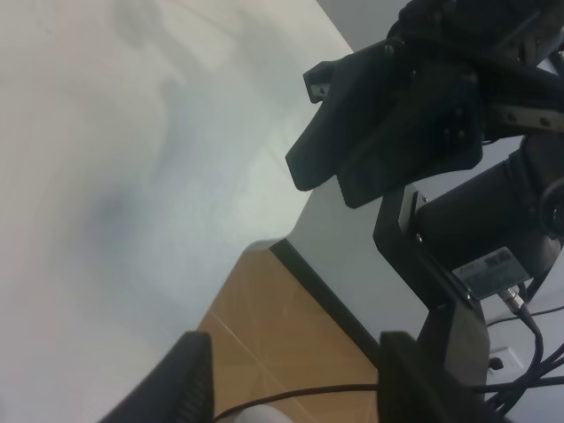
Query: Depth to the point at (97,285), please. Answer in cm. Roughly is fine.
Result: 25 cm.
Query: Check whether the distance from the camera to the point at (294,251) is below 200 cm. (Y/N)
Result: Y.
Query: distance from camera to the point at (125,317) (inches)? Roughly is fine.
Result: 10 in.
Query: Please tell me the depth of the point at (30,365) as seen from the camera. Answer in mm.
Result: 215 mm.
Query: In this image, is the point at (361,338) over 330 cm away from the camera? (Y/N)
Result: N.
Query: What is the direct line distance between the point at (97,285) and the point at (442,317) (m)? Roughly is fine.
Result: 0.29 m.
